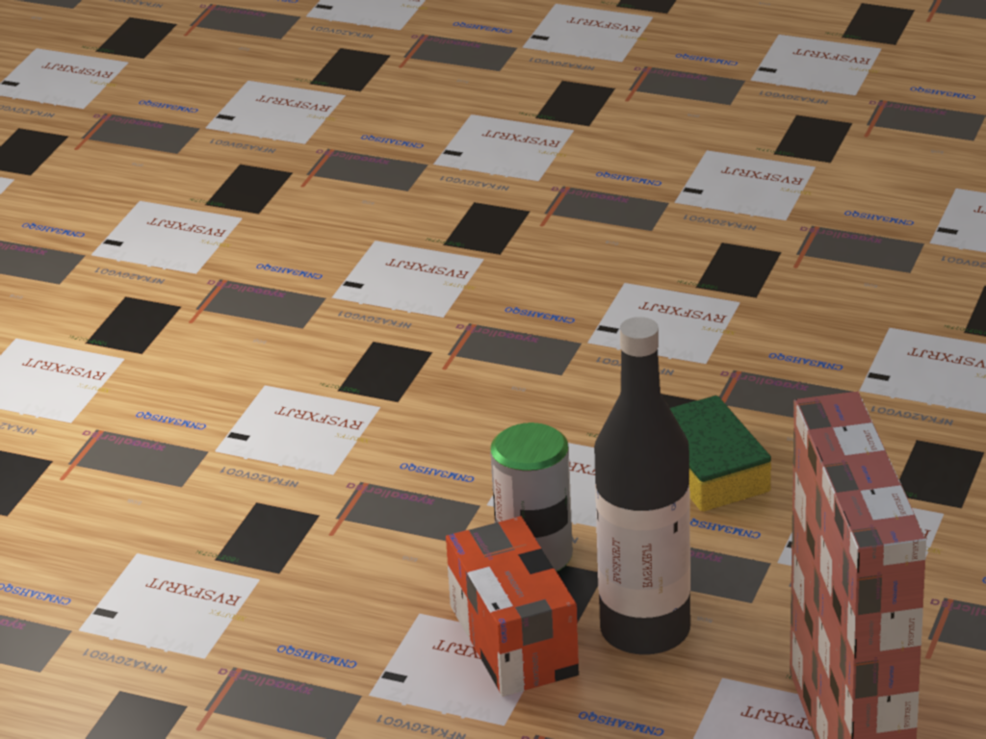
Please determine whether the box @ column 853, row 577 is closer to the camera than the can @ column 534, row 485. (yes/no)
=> yes
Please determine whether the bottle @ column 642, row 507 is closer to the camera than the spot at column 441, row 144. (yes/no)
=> yes
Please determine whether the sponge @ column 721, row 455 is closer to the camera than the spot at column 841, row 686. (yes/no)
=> no
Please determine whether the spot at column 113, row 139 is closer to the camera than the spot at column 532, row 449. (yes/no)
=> no
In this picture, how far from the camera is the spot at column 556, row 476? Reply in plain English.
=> The depth at the spot at column 556, row 476 is 2.43 meters.
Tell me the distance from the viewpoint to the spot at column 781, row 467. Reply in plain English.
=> The depth of the spot at column 781, row 467 is 2.60 meters.
